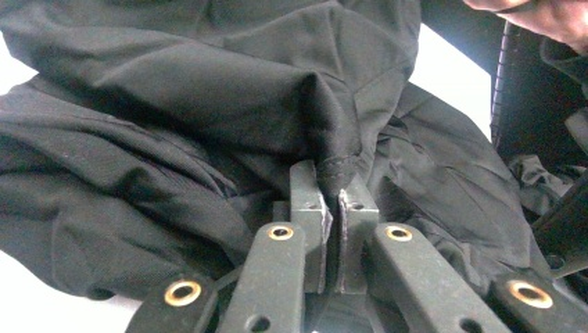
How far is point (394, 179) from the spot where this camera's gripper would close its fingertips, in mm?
85

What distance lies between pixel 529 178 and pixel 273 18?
915 mm

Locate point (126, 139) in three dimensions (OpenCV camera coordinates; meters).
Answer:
(-0.050, -0.008, 0.089)

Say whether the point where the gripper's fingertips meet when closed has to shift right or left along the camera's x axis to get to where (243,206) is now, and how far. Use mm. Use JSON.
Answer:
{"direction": "left", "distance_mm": 26}

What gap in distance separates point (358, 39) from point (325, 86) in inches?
3.43

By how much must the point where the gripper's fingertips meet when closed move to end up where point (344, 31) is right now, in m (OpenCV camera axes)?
(0.019, -0.084, 0.057)

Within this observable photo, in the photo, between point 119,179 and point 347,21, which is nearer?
point 119,179

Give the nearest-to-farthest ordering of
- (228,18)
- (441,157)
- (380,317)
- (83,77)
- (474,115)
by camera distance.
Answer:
(380,317)
(83,77)
(228,18)
(441,157)
(474,115)

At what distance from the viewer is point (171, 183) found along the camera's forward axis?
88 mm

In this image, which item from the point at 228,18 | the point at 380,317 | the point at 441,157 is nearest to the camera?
the point at 380,317

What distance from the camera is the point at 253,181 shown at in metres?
0.11

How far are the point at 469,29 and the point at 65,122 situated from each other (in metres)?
0.44

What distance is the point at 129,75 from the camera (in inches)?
3.68

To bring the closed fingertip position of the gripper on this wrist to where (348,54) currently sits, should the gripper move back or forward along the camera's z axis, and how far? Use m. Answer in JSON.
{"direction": "forward", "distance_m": 0.054}

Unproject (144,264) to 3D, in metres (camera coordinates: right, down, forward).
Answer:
(-0.038, 0.025, 0.077)

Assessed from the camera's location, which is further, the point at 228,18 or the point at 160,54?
the point at 228,18

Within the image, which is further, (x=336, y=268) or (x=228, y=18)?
(x=228, y=18)

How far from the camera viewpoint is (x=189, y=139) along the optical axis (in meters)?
0.10

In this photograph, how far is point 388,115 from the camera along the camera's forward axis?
6.60 inches

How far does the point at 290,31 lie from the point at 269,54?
2.1 centimetres

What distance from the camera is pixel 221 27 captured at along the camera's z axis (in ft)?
0.54

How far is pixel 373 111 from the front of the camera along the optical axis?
0.16 meters

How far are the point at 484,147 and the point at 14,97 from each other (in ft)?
0.86

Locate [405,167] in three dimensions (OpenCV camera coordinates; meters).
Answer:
(0.071, 0.000, 0.191)

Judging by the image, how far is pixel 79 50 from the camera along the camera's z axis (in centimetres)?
9.8

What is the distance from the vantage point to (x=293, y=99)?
0.10m

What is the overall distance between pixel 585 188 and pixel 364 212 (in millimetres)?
311
